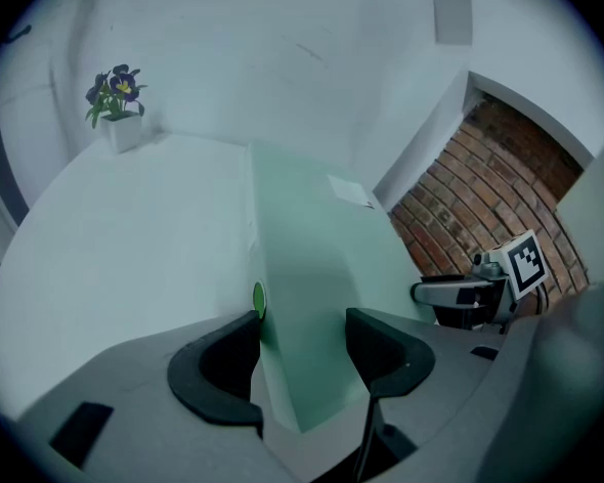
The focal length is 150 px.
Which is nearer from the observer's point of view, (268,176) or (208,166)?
(268,176)

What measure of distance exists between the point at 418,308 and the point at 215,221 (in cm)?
26.2

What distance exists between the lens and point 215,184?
227mm

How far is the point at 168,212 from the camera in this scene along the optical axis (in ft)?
0.515

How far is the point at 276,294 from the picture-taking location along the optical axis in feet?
0.301

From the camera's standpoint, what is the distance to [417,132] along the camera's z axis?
366 mm

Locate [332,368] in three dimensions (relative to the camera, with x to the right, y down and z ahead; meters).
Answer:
(0.018, 0.078, 0.079)

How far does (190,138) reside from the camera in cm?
28.1

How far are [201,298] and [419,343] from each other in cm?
16.1

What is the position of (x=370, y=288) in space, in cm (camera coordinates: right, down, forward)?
(5.6, 3.9, 12.0)

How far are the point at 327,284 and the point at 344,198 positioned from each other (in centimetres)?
9.9

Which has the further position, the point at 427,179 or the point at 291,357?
the point at 427,179

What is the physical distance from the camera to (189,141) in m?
0.272

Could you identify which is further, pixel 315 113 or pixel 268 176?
pixel 315 113

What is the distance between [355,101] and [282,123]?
0.244m

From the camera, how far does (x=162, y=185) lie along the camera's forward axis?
0.568 feet

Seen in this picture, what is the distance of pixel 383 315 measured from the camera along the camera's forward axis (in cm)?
7.4

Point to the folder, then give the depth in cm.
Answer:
[316, 250], 11.6 cm
